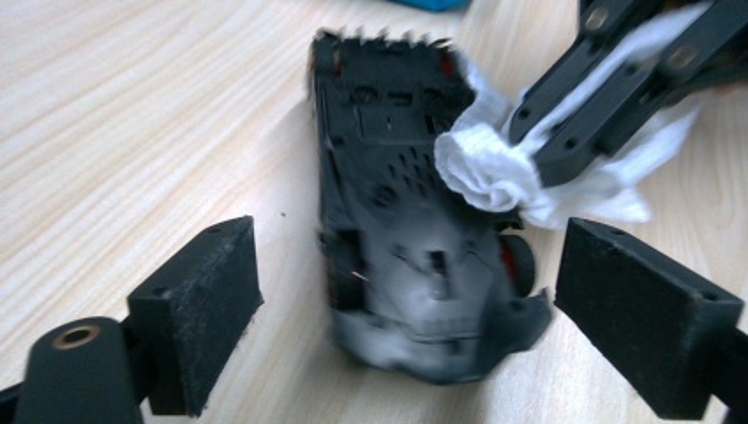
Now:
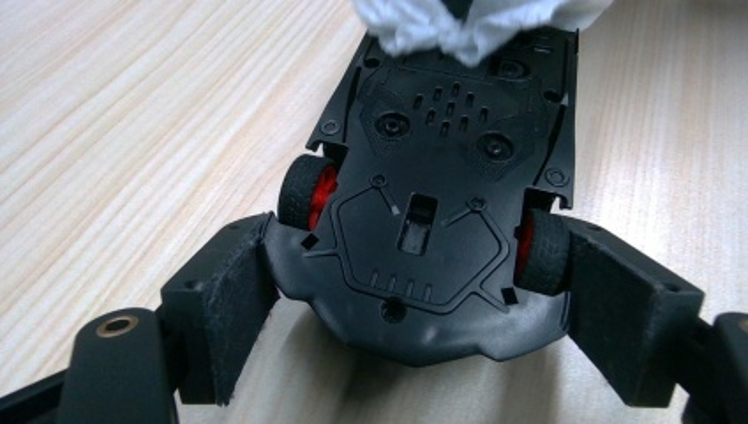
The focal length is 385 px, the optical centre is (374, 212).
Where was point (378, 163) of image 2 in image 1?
moved
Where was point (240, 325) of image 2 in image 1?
on the gripper
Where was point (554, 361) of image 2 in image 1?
hidden
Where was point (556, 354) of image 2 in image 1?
hidden
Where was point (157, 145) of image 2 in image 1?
[136, 152]
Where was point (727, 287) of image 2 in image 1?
hidden
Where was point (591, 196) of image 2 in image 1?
hidden
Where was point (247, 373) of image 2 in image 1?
hidden
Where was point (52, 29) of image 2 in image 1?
[36, 31]
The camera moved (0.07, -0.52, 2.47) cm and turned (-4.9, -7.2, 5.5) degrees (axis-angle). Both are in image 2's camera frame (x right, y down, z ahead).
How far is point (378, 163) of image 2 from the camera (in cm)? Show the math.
Same point in image 1: it moved, so can't triangulate
Depth ≈ 8.6 cm
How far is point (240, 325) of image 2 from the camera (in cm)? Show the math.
Same point in image 1: it moves with the camera, so can't triangulate
Depth ≈ 7.5 cm
